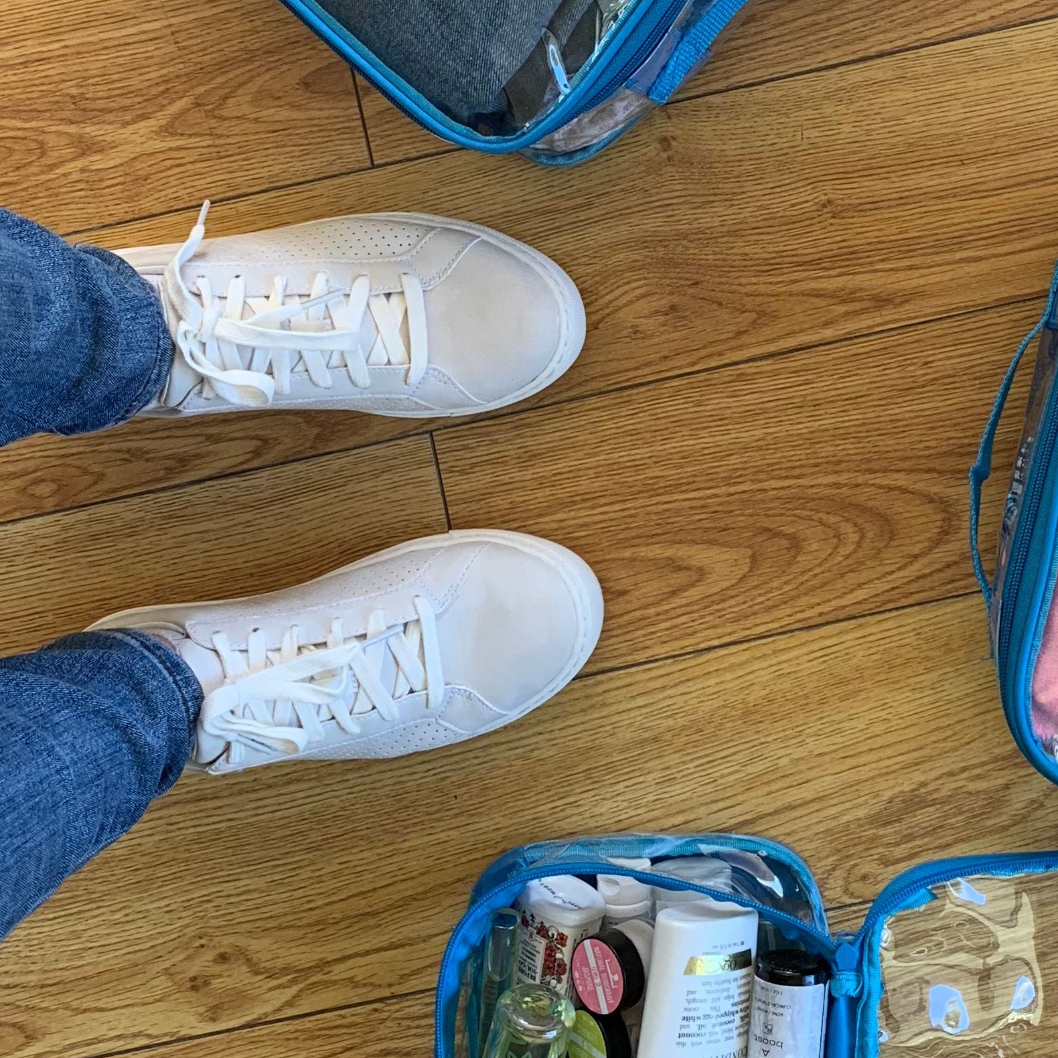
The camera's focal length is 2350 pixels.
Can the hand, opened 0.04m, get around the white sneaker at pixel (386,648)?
Nope
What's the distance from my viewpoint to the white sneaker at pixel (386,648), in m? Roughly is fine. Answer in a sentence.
I'd say 1.2m.
